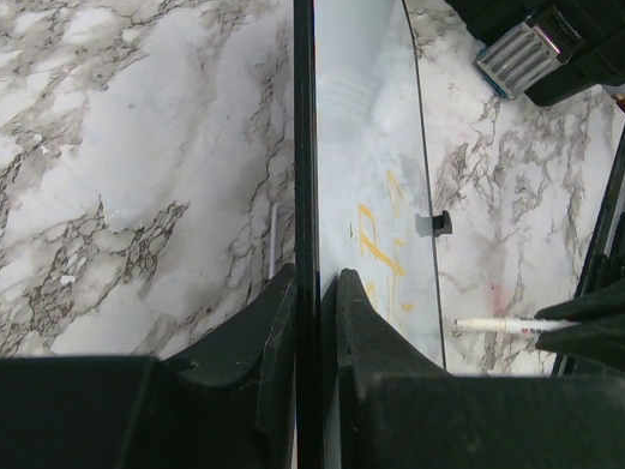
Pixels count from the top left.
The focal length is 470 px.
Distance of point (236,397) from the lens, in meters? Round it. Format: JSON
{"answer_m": 0.06}
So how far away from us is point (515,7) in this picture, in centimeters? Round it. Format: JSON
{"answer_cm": 48}
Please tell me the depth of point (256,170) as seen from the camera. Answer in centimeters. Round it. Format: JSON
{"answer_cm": 37}
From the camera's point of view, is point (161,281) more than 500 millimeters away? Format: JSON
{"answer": false}
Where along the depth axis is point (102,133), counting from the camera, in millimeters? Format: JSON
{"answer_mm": 326}
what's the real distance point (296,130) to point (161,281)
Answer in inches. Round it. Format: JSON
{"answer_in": 8}
